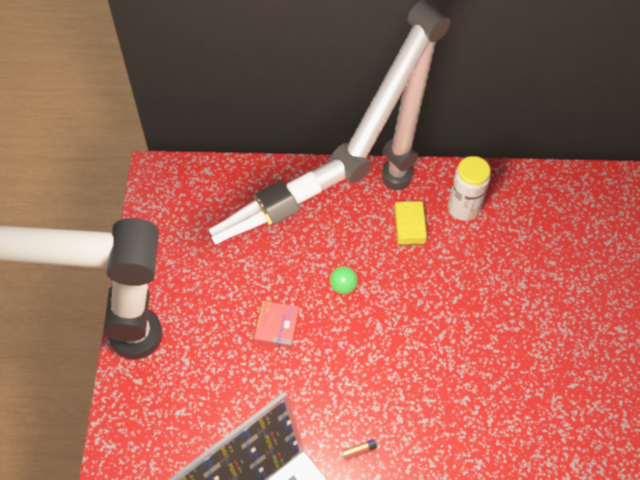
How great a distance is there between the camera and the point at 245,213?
1633mm

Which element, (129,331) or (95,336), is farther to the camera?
(95,336)

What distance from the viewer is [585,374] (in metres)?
1.725

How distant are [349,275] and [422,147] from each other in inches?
21.76

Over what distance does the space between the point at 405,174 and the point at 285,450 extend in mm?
672

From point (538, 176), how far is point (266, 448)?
884 mm

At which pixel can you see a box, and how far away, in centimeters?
[276,325], 174.4 centimeters

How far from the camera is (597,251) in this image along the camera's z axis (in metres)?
1.868

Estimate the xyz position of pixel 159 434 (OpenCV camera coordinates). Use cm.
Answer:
(-30.2, 36.6, 165.8)

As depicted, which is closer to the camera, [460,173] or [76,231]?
[76,231]

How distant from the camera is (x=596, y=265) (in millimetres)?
1850

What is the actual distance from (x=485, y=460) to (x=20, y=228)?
0.935 meters

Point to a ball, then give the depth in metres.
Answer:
[343, 280], 1.768 metres

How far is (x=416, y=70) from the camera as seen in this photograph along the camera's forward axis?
1.644 meters

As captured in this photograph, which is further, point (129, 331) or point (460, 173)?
point (460, 173)

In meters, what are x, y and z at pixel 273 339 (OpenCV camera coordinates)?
(-0.091, 0.195, 1.729)

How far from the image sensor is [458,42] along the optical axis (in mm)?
1873

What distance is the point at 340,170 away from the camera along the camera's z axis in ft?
5.250

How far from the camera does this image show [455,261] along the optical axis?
1.853m
